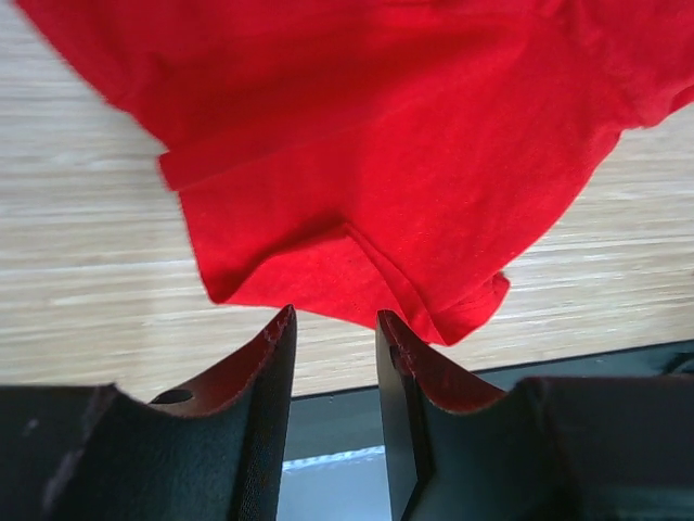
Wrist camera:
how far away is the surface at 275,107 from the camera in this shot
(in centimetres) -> 13.0 centimetres
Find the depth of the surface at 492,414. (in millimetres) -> 43 millimetres
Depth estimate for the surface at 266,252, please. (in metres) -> 0.179 metres
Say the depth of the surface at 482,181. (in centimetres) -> 17.7 centimetres
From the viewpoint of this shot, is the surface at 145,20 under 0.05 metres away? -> no
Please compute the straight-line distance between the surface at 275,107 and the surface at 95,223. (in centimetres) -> 8.1 centimetres
